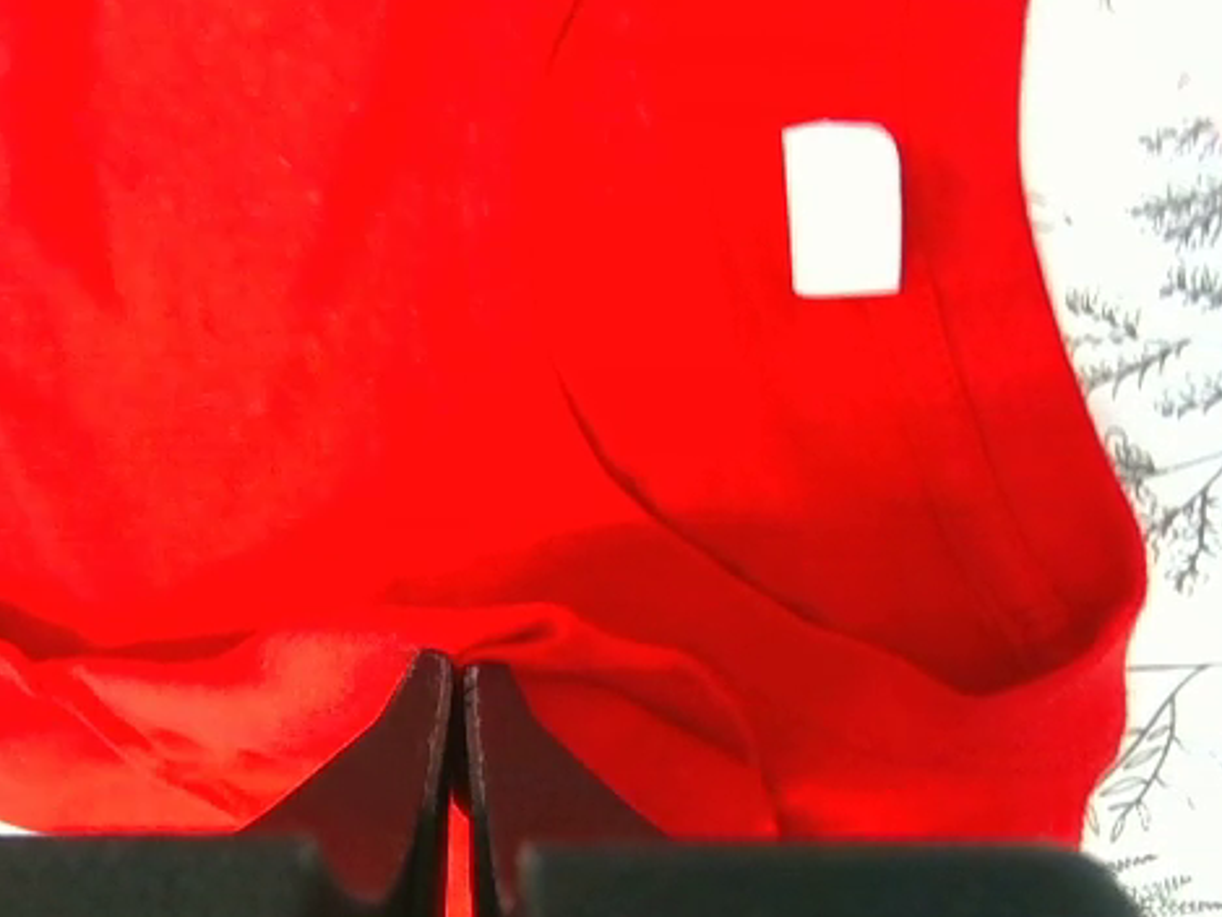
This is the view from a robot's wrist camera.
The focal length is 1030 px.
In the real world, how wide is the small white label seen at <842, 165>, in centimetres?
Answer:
1.7 centimetres
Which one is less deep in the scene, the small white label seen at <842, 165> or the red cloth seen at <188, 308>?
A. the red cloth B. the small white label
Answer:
B
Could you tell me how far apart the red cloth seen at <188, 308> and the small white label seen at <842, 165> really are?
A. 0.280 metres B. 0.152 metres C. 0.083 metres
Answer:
B
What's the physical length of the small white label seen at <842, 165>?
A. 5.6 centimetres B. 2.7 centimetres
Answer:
B
